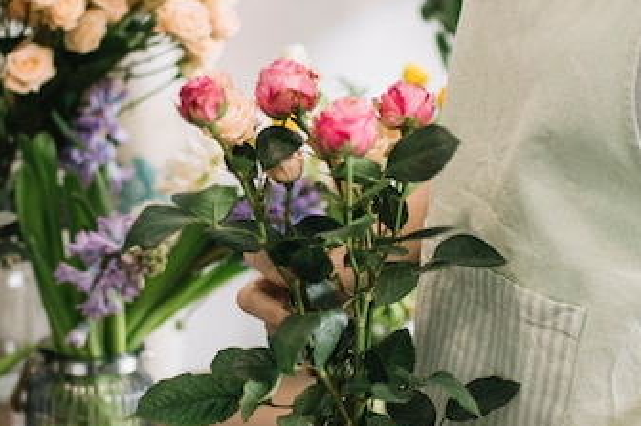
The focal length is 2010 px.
the green leaf located at (192, 400) distance to camera (feet) ... 4.6
the green leaf located at (192, 400) to the apron pocket located at (509, 352) dist (feet) ... 0.8
